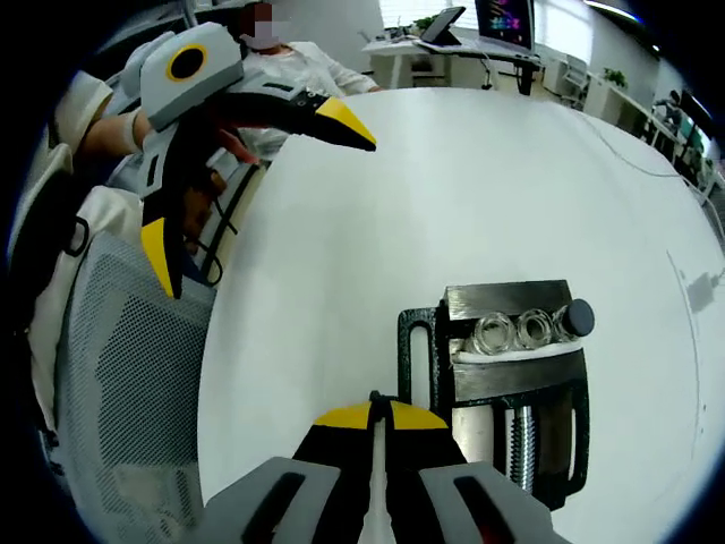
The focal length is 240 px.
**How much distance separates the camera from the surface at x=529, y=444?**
8 centimetres

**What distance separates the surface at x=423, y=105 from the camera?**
32 centimetres

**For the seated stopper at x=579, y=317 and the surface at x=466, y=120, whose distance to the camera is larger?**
the surface at x=466, y=120

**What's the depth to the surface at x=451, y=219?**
20 centimetres

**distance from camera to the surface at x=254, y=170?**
169 centimetres

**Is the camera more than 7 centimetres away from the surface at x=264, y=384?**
yes

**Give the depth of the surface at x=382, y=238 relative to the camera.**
20 centimetres

